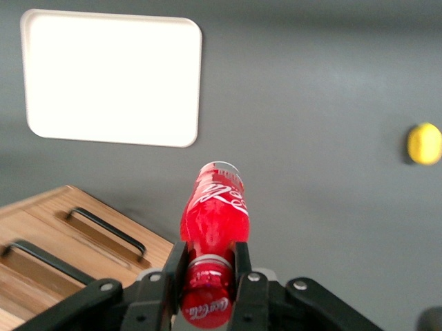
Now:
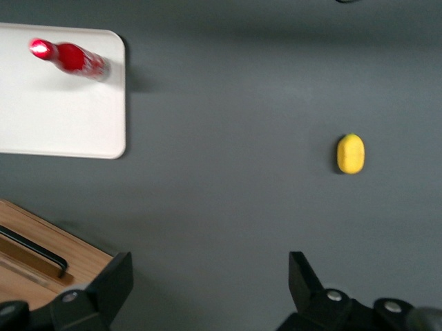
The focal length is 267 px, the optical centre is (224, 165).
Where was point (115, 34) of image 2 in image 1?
[192, 21]
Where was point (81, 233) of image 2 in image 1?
[147, 221]
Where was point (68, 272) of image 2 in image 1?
[143, 256]
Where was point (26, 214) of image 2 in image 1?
[95, 201]
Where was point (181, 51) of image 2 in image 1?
[257, 38]
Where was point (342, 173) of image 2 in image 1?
[415, 163]
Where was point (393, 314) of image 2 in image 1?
on the gripper
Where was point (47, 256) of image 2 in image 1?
[128, 240]
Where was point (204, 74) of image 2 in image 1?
[278, 62]
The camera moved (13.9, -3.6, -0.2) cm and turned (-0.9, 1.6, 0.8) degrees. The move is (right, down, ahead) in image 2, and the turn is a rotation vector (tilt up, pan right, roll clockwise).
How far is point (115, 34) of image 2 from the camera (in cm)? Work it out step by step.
Same point in image 1: (192, 21)
Lens distortion: small
With the camera's turn undone = (192, 21) rotated by (0.9, -1.6, -0.8) degrees = (182, 15)
Disparity in x = 182 - 115 = 67 px
Pixels from centre = 182 - 224 = -42 px
Depth = (focal length * move right - pixels from centre * move ahead) / disparity = (267 * 13.9 - (-42) * (-0.2)) / 67 = (3711.3 - 8.4) / 67 = 3702.9 / 67 = 55.3 cm
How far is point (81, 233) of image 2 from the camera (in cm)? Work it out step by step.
Same point in image 1: (147, 221)
Lens distortion: small
With the camera's turn undone = (147, 221) rotated by (0.9, -1.6, -0.8) degrees = (140, 218)
Disparity in x = 140 - 81 = 59 px
Pixels from centre = 140 - 224 = -84 px
Depth = (focal length * move right - pixels from centre * move ahead) / disparity = (267 * 13.9 - (-84) * (-0.2)) / 59 = (3711.3 - 16.8) / 59 = 3694.5 / 59 = 62.6 cm
